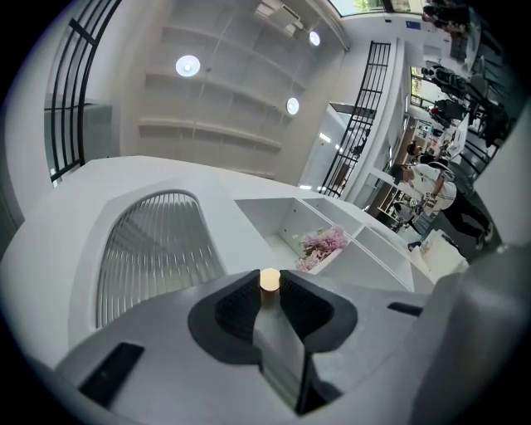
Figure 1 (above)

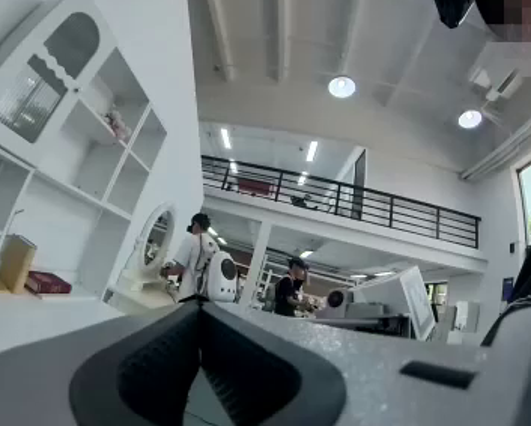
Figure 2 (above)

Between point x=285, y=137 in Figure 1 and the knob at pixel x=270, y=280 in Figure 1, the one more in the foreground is the knob at pixel x=270, y=280 in Figure 1.
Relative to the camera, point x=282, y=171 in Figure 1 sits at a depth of 19.8 feet.
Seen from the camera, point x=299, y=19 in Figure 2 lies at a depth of 13.3 feet.
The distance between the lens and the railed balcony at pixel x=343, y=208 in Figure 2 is 17.8 feet.
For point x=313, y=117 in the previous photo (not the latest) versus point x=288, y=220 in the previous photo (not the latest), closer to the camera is point x=288, y=220 in the previous photo (not the latest).
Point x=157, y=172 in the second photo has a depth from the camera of 5.8 feet.
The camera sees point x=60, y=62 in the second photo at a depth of 1.5 feet.
